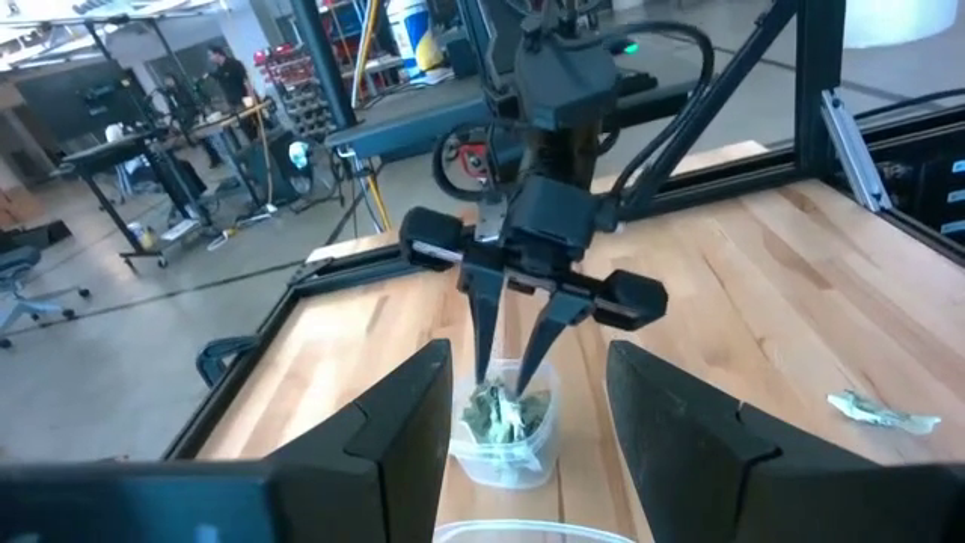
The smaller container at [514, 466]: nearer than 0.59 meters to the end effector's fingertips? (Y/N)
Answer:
Y.
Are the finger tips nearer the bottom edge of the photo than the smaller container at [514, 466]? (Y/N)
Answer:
N.
